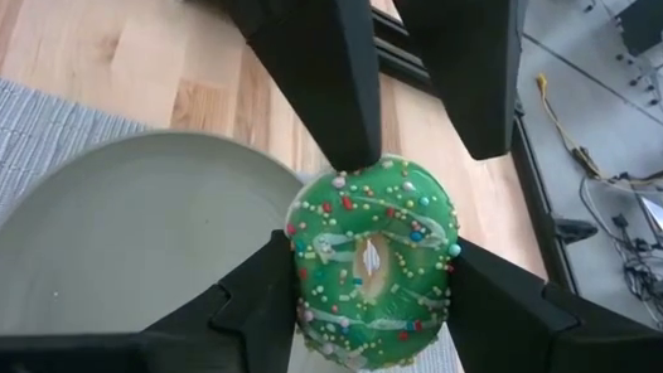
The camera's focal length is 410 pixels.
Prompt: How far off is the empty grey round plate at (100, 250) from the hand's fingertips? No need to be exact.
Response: Distance is 0.17 m.

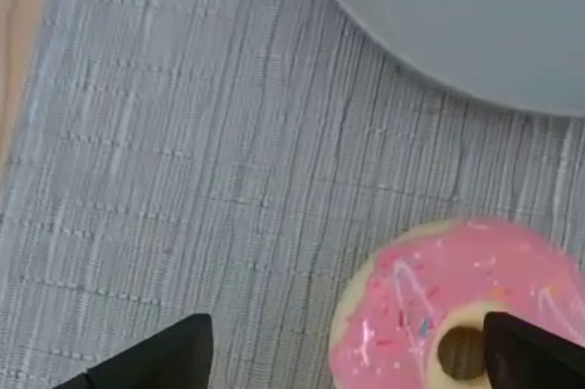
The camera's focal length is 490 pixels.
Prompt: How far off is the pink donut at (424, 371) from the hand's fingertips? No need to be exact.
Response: Distance is 0.04 m.

